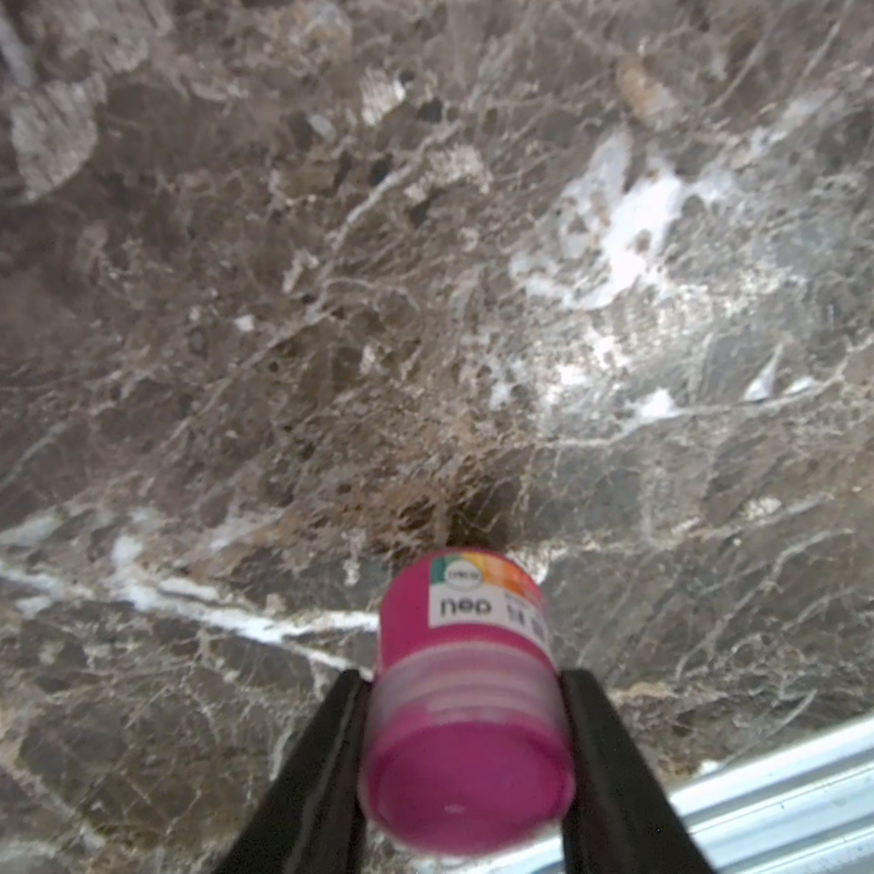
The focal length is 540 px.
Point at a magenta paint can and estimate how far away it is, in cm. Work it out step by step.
Position in the image: (465, 785)
Edges: (371, 702), (562, 702)
Size in the image = 562 - 371 = 191 px
Physical size: about 2.8 cm
Depth = focal length * physical size / size in the image = 540 * 2.8 / 191 = 7.9 cm
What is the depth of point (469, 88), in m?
0.09
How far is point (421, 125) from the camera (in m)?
0.09
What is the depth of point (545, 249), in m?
0.10
